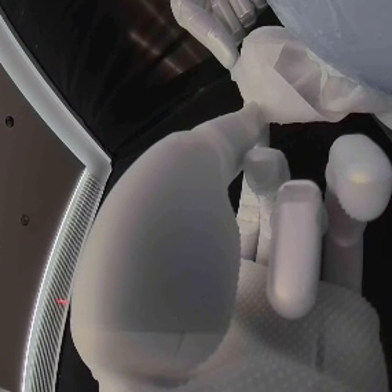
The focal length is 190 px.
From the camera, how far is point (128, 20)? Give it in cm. The depth is 83.2 cm.
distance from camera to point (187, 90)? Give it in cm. 113.9 cm, roughly.
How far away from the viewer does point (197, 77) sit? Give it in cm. Roughly 107.2 cm.
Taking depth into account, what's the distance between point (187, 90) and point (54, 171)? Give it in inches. The distance is about 41.3 in.
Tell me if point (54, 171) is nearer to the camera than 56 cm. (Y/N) N.
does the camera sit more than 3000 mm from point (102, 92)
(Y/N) N.
